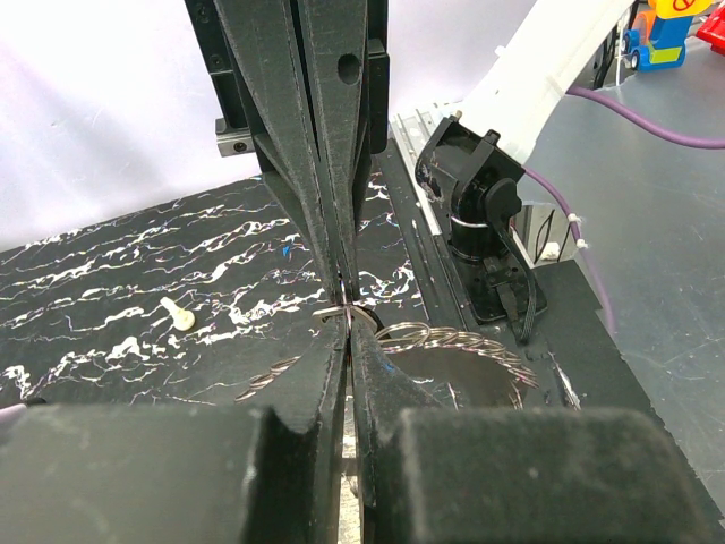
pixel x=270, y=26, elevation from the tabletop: 337 mm
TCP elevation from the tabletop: 264 mm
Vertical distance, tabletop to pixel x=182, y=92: 141 mm
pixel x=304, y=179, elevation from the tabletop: 295 mm
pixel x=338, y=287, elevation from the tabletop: 264 mm
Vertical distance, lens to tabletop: 388 mm
